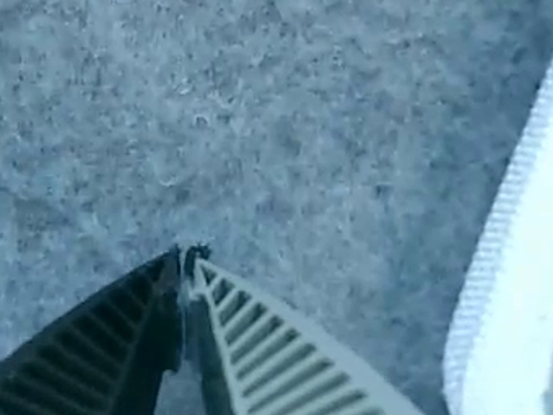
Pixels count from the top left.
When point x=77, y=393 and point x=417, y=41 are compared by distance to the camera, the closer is point x=77, y=393.
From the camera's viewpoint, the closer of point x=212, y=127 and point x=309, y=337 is point x=309, y=337.
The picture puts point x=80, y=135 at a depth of 14.6 cm.
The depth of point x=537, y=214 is 11.7 cm.
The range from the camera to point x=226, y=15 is 14.4 cm.
